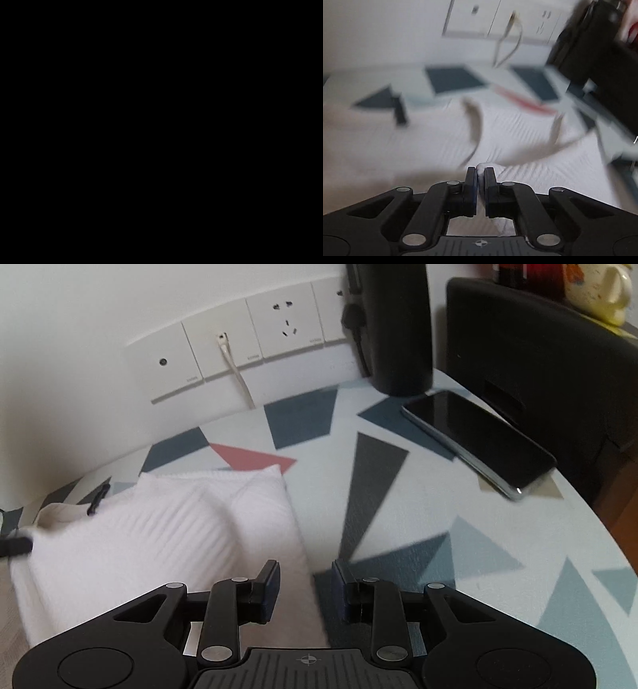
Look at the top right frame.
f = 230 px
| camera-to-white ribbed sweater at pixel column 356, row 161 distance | 7.9 in |
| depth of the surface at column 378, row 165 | 8.2 in |
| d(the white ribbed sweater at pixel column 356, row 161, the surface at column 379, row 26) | 7.7 in |
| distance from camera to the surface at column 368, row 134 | 9.2 in |
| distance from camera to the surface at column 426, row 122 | 10.9 in |
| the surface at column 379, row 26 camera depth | 11.1 in |
